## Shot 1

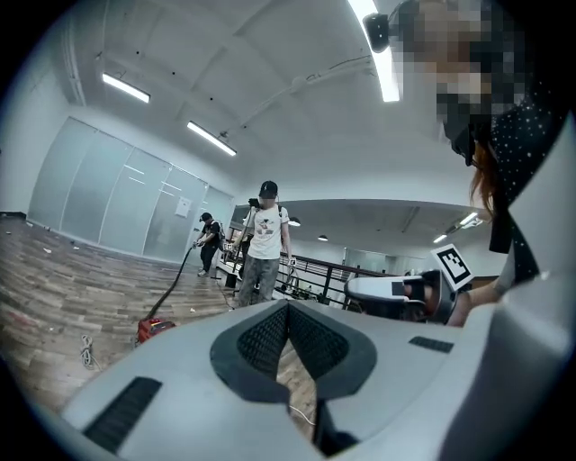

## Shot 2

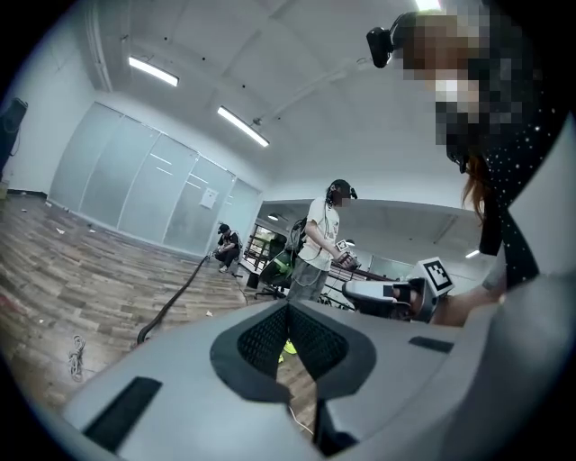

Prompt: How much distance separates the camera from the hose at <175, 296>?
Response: The depth is 1.20 meters.

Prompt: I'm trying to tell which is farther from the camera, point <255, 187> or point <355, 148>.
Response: My answer is point <255, 187>.

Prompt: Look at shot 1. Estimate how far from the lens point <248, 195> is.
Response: Its depth is about 4.08 meters.

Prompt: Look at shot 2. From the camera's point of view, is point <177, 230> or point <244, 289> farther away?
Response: Point <177, 230>, by depth.

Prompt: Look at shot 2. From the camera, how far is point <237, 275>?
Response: About 2.92 meters.

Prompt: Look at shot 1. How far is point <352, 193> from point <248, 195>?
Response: About 3.01 meters apart.

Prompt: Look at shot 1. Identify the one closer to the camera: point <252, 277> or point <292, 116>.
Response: I'd say point <252, 277>.

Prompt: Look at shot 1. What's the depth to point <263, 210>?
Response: About 1.40 meters.

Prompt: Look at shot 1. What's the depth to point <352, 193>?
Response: Approximately 2.28 meters.

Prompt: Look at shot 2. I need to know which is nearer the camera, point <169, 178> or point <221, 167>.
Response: Point <169, 178> sits closer.

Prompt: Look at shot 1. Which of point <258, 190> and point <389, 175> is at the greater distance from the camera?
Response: Point <258, 190>, I'd say.

